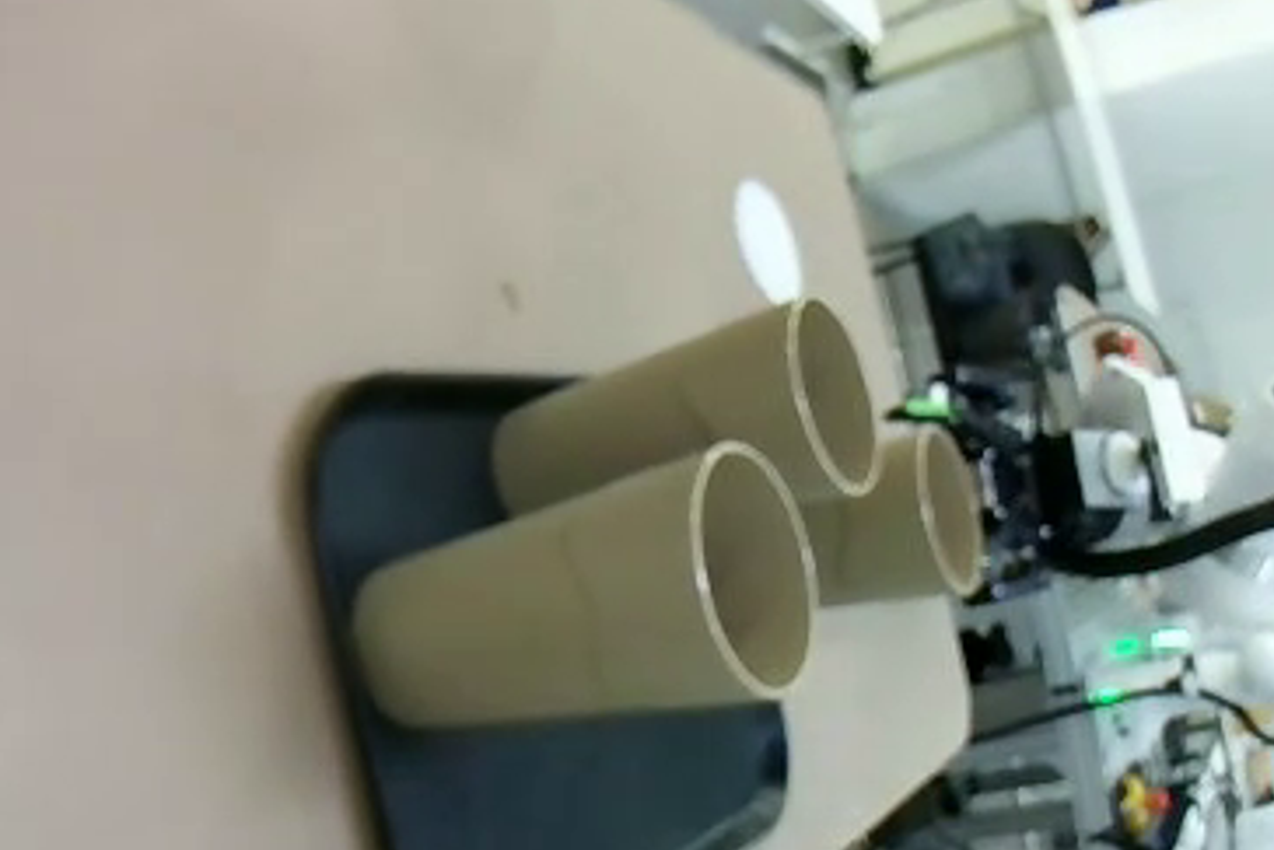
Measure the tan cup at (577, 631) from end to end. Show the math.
Physical span ≈ 16.9 cm
Opposite edges: (379, 703), (807, 549)
Span in pixels = sqrt((807 - 379)^2 + (703 - 549)^2) = 455 px
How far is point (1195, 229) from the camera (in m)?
4.68
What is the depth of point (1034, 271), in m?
3.88
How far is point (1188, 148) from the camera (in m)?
4.14
